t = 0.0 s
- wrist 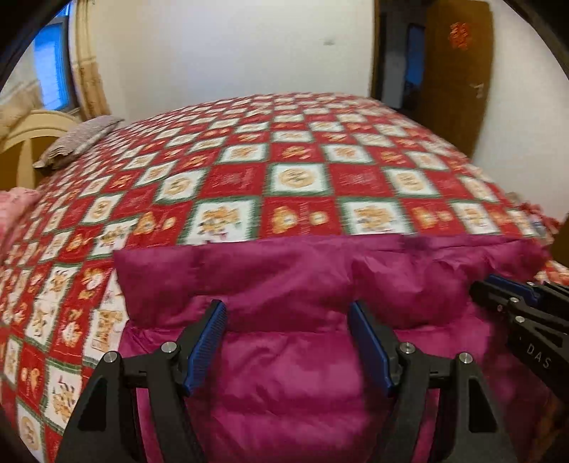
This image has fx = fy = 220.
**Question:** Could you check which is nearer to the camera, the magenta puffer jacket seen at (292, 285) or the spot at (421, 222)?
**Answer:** the magenta puffer jacket seen at (292, 285)

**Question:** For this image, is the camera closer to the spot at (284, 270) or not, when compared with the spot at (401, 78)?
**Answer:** yes

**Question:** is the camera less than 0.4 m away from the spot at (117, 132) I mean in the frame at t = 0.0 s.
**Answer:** no

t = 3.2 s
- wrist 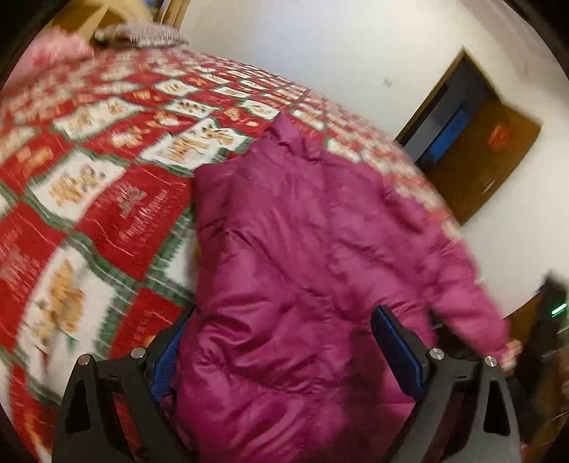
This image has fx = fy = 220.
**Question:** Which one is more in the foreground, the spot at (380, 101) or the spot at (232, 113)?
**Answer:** the spot at (232, 113)

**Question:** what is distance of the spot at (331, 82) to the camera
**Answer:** around 1.619 m

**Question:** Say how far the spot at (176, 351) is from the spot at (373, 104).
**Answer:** around 2.362 m

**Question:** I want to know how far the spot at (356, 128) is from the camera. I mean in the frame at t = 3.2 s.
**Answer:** around 0.699 m

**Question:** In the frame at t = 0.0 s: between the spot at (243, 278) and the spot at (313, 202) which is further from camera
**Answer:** the spot at (313, 202)

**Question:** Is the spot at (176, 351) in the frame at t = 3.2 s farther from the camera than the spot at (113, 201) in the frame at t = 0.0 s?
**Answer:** no

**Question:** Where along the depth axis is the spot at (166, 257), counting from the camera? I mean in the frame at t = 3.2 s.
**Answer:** around 0.113 m

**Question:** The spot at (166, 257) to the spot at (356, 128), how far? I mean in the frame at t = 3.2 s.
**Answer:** around 0.798 m

